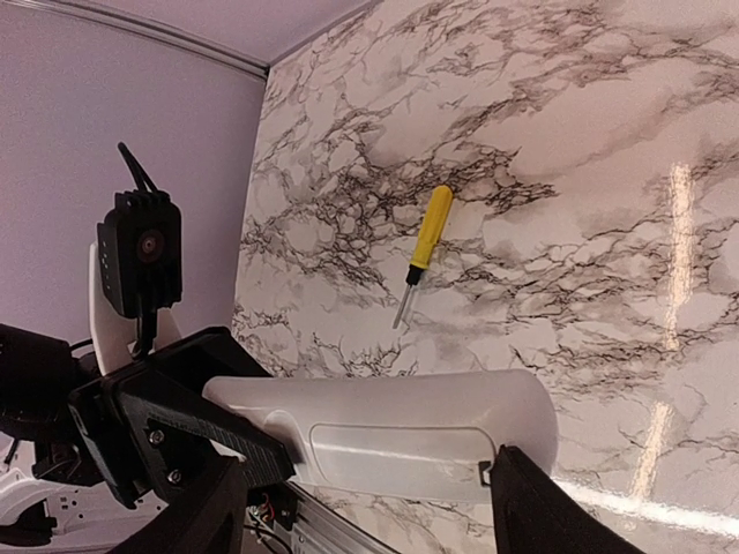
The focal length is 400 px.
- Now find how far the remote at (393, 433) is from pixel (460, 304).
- approx. 26.0 centimetres
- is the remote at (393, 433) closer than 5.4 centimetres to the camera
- no
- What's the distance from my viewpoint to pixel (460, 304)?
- approx. 35.7 centimetres
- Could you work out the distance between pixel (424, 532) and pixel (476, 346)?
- approx. 20.6 centimetres
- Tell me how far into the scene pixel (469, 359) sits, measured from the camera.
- approx. 34.3 centimetres
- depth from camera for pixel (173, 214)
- approx. 16.5 centimetres
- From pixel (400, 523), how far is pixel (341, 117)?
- approx. 51.0 centimetres
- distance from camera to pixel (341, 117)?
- approx. 51.7 centimetres
